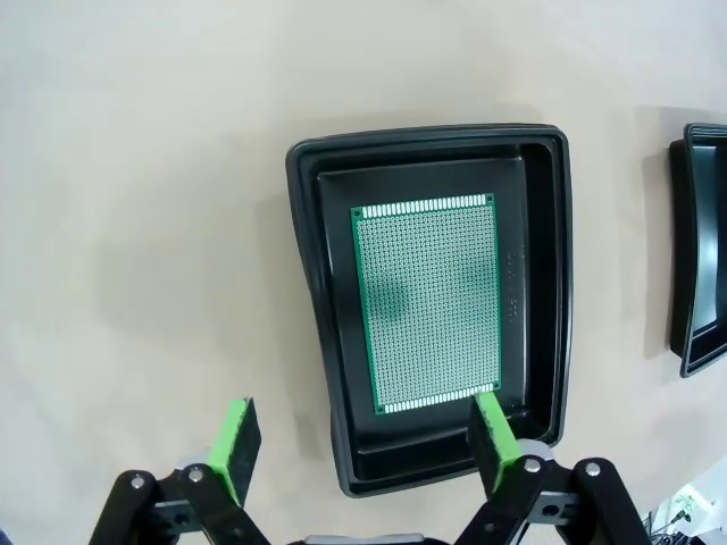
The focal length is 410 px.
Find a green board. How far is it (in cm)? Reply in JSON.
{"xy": [425, 252], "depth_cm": 21.7}
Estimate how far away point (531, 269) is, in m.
0.224
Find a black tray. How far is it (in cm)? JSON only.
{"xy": [693, 266], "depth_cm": 22.5}
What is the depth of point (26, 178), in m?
0.173
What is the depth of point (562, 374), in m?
0.215
